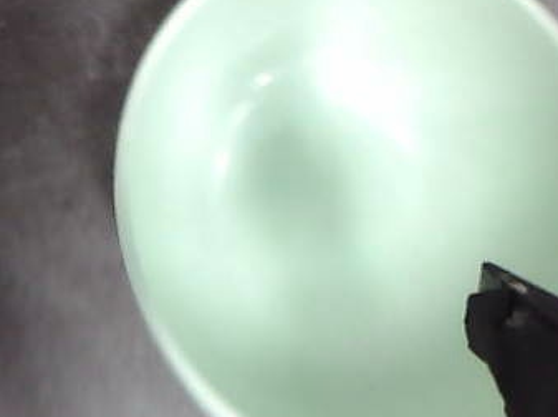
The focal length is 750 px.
Seen from the wrist camera, the pale green bowl at 363,121 is offset from the fingertips by four centimetres to the right.
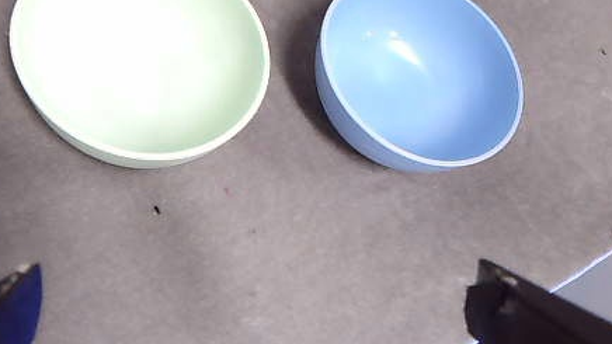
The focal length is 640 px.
Seen from the wrist camera, the blue bowl at 418,73 is offset from the fingertips by eleven centimetres to the right.
